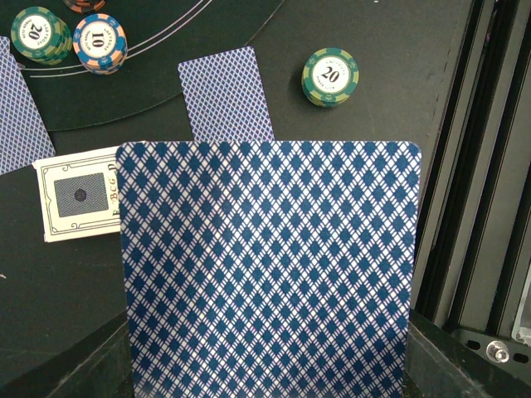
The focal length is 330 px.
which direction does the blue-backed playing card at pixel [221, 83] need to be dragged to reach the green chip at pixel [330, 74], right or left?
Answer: right
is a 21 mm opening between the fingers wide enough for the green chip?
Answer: No
